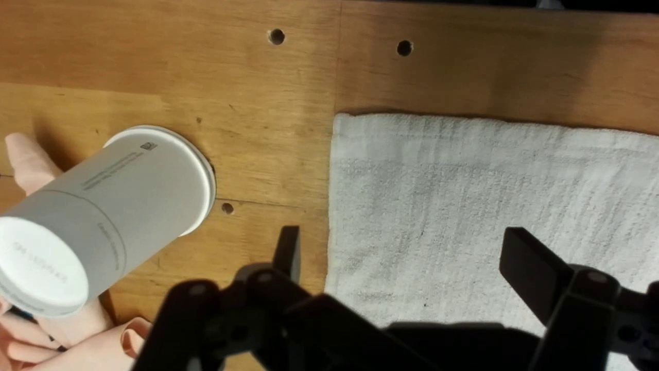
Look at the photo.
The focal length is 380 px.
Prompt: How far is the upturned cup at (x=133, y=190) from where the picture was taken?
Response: 234 mm.

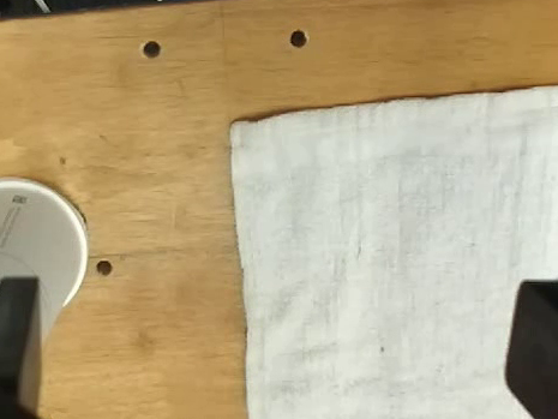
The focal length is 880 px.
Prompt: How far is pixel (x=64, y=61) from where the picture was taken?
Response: 485 mm.

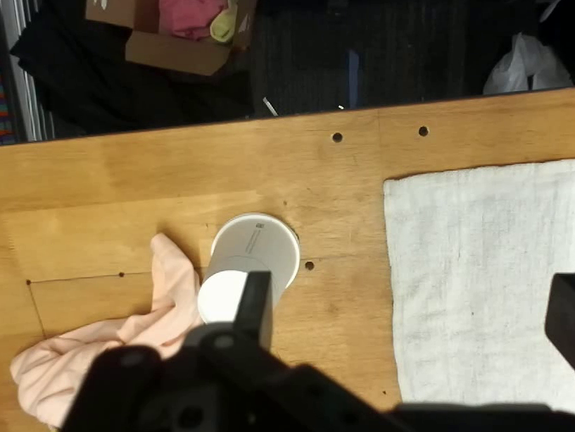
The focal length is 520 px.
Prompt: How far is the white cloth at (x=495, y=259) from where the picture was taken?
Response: 503 mm.

